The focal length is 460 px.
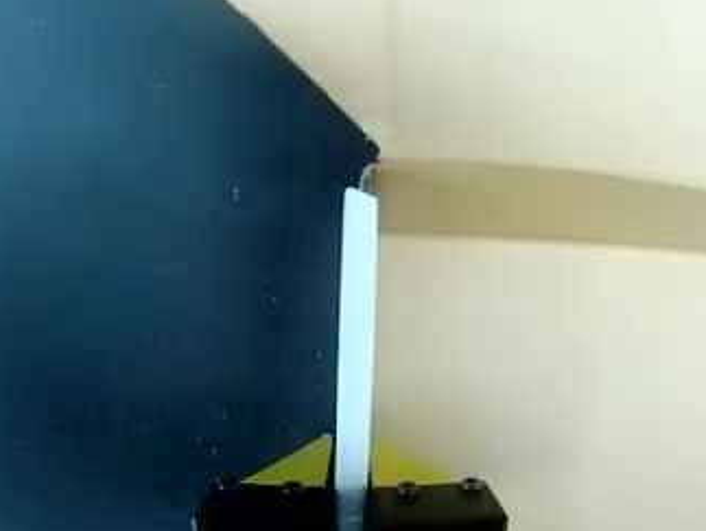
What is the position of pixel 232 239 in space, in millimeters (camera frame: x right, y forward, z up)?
(-31, 116, 7)

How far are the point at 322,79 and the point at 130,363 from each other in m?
0.093

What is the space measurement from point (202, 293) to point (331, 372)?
39 mm

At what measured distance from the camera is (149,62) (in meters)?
0.119

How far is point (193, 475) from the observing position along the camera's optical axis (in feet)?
0.362

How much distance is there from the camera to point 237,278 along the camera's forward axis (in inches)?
4.54

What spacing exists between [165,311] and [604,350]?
0.122 meters

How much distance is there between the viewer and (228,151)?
0.118m

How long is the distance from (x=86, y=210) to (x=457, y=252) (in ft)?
0.342

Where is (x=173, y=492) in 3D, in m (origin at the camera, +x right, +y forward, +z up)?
(-0.050, 0.110, -0.063)

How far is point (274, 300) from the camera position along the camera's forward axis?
115 millimetres

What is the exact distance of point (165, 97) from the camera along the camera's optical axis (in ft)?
0.389

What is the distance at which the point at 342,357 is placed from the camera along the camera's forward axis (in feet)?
0.282

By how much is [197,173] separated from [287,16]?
54 millimetres

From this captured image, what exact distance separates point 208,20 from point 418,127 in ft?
0.235

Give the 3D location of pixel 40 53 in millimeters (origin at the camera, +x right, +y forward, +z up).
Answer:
(-107, 119, 74)

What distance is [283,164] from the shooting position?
118 millimetres

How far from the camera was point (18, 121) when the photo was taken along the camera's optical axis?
0.384 feet
